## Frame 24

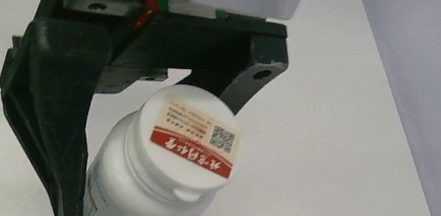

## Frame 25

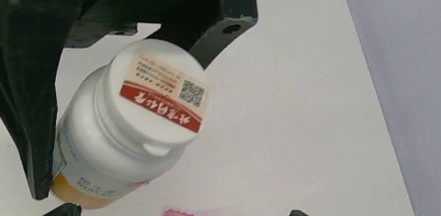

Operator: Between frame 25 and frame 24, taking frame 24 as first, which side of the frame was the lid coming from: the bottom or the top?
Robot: the bottom
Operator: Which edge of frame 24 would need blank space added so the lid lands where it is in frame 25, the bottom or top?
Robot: bottom
